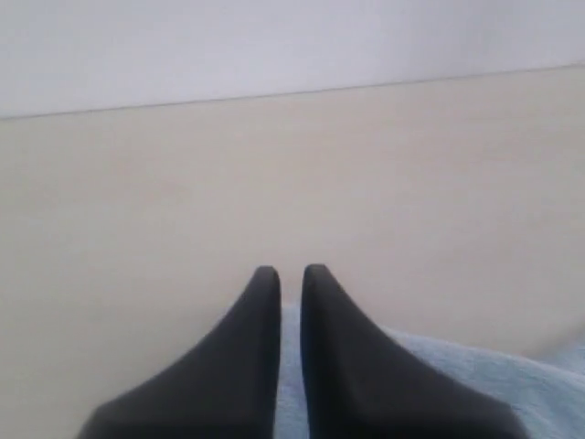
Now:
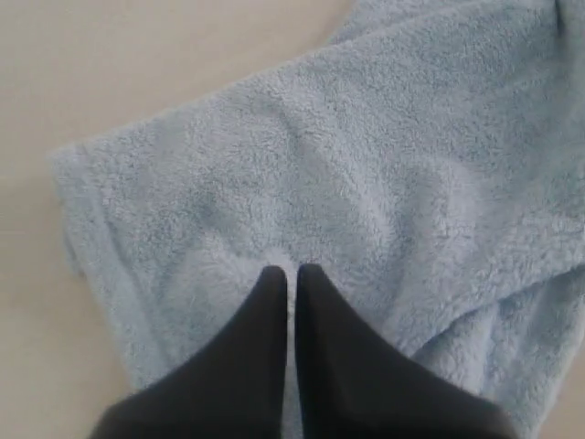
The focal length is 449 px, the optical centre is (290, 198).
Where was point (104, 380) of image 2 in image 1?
out of view
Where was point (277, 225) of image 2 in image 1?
out of view
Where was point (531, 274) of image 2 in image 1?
out of view
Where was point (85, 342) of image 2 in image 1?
out of view
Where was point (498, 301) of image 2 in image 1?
out of view
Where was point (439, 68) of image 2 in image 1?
out of view
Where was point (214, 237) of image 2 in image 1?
out of view
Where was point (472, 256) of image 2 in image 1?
out of view
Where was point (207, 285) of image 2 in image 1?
out of view
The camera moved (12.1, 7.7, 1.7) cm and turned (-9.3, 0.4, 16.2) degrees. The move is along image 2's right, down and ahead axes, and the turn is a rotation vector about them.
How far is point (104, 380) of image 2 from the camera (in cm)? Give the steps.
Match in image 1: out of view, so can't triangulate
Depth by eye ≈ 23.4 cm
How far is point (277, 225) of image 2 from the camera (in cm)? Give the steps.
Match in image 1: out of view, so can't triangulate
Depth by eye ≈ 25.7 cm
